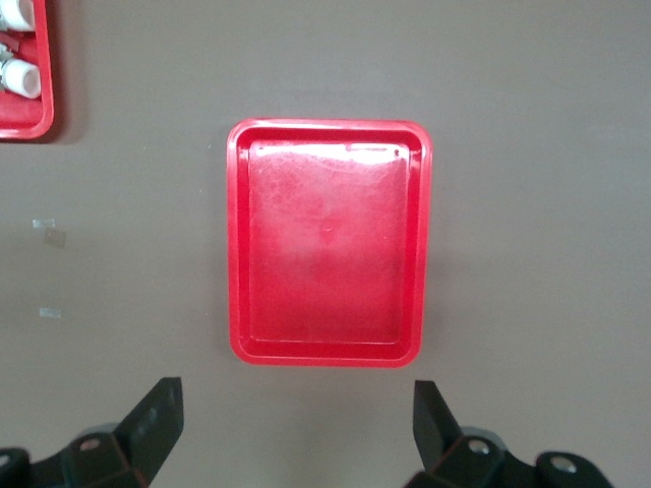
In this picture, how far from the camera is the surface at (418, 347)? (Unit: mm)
542 mm
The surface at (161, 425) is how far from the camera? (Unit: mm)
131 mm
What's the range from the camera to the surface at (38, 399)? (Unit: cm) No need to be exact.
59 cm
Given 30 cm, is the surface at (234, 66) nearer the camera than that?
no
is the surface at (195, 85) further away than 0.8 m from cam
no
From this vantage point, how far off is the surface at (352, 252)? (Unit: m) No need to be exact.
0.55 m
